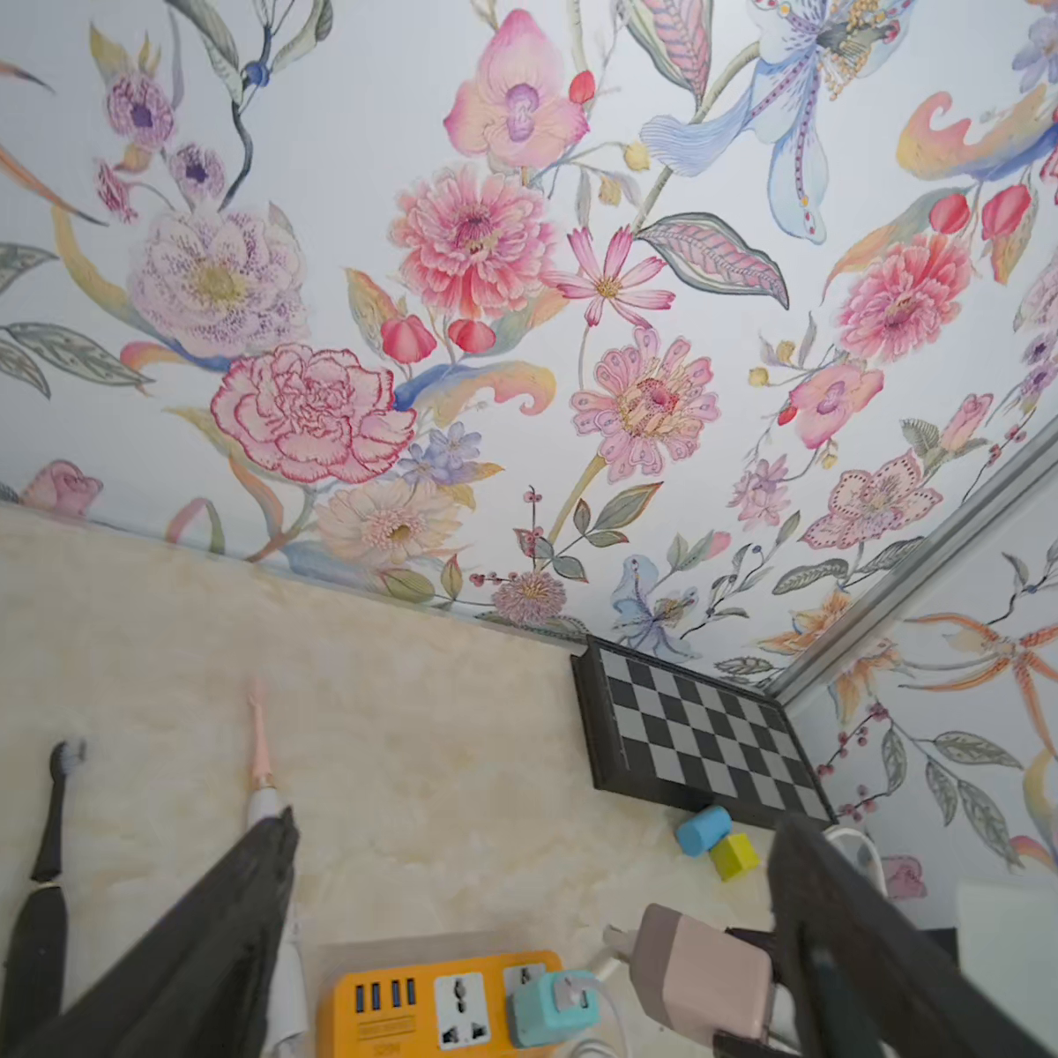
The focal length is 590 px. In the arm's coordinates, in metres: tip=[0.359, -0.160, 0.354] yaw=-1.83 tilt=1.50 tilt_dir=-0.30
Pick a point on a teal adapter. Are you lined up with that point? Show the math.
Teal adapter: pixel (552, 1009)
Going straight down, the gripper lands: below the picture
Gap right in the picture ≈ 0.163 m
Gap up in the picture ≈ 0.098 m
Picture right, in the arm's axes = (cos(yaw), sin(yaw)) = (cos(-1.83), sin(-1.83)) = (-0.256, -0.967)
Picture up, in the arm's axes = (-sin(yaw), cos(yaw)) = (0.967, -0.256)
Move = gap right × picture right + gap up × picture up = 0.163 × (-0.256, -0.967) + 0.098 × (0.967, -0.256) = (0.053, -0.183) m
Target = tip + move = (0.359, -0.160) + (0.053, -0.183) = (0.412, -0.343) m
Length of the move = √(0.053² + (-0.183)²) = 0.191 m
Lined up (within 0.02 m)? 0.191 ≥ 0.02, so no
